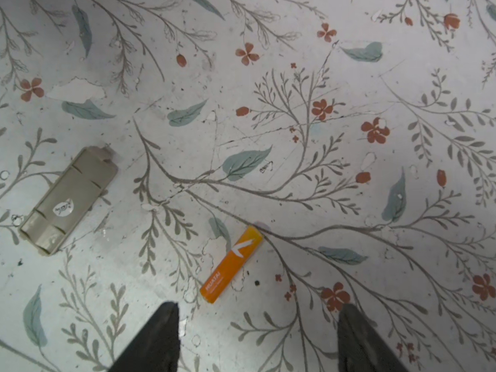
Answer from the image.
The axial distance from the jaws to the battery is 5 centimeters.
